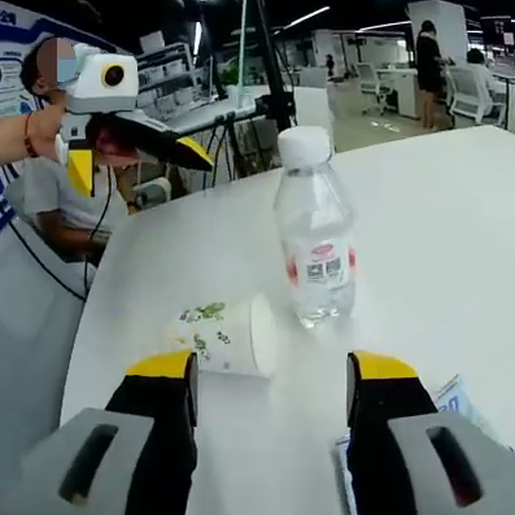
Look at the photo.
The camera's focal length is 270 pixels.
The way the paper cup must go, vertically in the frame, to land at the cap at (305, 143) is up.
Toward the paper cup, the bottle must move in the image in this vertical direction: down.
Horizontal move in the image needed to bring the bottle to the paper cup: left.
